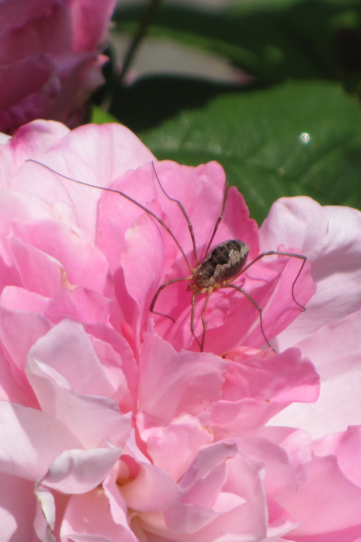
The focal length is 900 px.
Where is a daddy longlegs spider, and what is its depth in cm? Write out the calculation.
Position in the image: (210, 265)
Opposite edges: (30, 159), (303, 308)
Apparent size = √((303 − 30)² + (308 − 159)²) = 311 px
True size ≈ 3.6 cm
Distance = focal length × true size ÷ apparent size = 900 × 3.6 ÷ 311 = 10.4 cm
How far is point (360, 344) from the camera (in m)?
0.097
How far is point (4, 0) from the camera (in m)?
0.103
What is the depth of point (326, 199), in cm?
13.4
